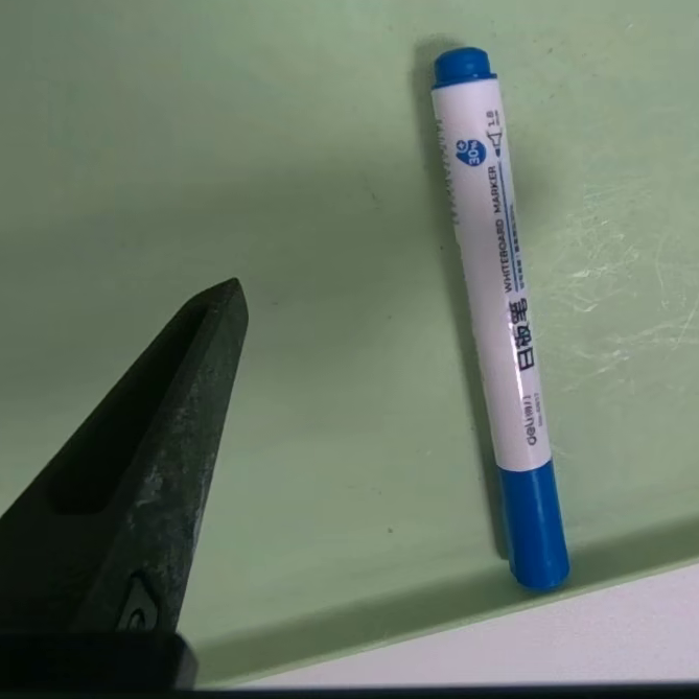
How wide is the marker at (465, 94) where the fingers would close on it?
1.5 centimeters
Tell me the actual length of the marker at (465, 94).
(a) 14.5 centimeters
(b) 21.2 centimeters
(c) 6.8 centimeters
(d) 10.0 centimeters
(a)
From this vantage point, how far off is the marker at (465, 94)?
(a) 24.3 centimeters
(b) 15.5 centimeters
(c) 9.8 centimeters
(b)
